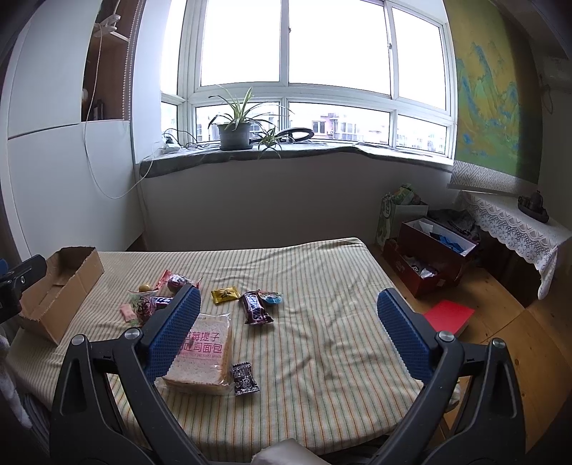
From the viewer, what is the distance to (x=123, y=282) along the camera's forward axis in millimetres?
362

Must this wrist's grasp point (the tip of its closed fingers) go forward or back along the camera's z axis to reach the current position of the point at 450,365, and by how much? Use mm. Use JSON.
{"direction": "back", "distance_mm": 84}

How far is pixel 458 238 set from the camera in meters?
0.69

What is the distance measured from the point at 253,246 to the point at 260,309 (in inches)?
25.56

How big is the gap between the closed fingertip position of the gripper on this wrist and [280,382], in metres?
0.17

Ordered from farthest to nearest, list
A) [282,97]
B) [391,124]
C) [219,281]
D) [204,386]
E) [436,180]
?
[391,124], [282,97], [436,180], [219,281], [204,386]

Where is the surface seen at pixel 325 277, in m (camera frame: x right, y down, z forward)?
(0.073, 0.098, 0.412)

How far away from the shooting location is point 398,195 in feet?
2.77

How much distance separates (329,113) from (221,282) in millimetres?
1495

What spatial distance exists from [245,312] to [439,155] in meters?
2.12

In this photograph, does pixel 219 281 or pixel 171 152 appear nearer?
pixel 219 281

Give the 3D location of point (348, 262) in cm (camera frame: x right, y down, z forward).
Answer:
(12.7, 7.6, 44.2)

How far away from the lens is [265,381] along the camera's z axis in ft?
0.70

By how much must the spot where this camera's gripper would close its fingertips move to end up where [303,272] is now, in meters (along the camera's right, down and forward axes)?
(0.031, 0.054, 0.297)

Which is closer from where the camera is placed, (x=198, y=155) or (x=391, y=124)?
(x=198, y=155)

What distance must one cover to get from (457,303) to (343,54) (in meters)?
1.75

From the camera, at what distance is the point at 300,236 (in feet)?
3.16

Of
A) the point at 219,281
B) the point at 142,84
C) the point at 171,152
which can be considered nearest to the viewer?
the point at 219,281

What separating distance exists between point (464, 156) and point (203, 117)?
1696 millimetres

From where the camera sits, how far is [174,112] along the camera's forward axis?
1239mm

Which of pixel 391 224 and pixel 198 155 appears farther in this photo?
pixel 391 224

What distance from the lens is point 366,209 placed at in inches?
37.28

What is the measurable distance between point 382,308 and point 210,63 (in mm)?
1769

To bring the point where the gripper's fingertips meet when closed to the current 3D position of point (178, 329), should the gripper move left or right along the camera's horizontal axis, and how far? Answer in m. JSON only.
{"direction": "left", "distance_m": 0.048}

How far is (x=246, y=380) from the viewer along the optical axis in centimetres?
20.6

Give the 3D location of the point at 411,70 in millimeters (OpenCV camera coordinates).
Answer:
(1064, -1329, 1300)

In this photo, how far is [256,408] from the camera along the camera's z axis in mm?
179
